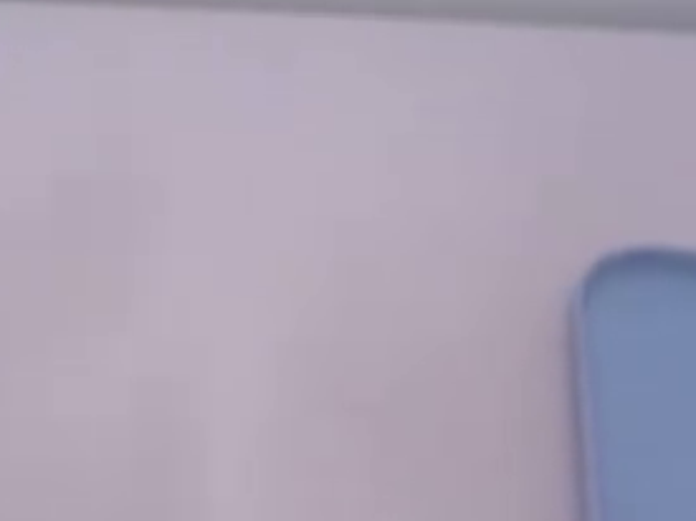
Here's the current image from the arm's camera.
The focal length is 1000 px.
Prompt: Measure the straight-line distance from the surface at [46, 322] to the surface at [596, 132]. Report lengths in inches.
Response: 10.6 in

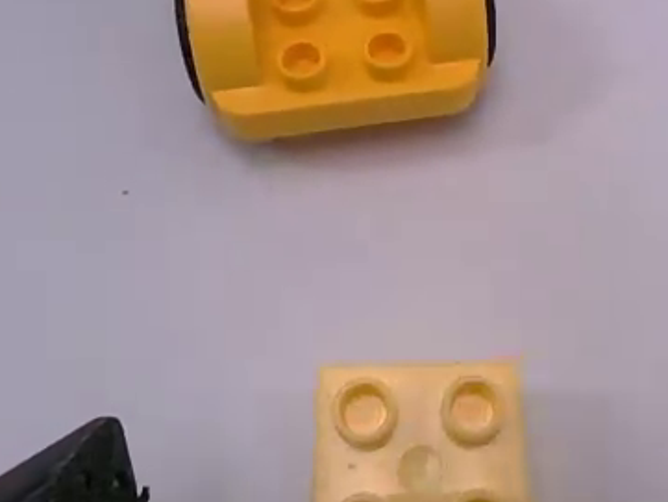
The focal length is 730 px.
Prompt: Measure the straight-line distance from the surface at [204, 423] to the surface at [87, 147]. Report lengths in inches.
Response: 2.6 in

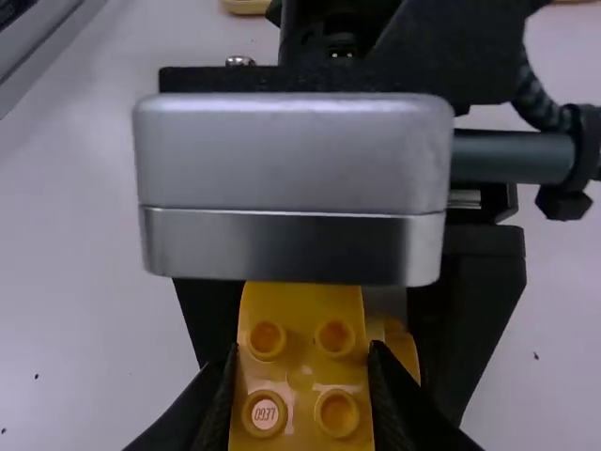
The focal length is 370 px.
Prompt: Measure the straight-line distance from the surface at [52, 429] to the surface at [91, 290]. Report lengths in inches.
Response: 2.3 in

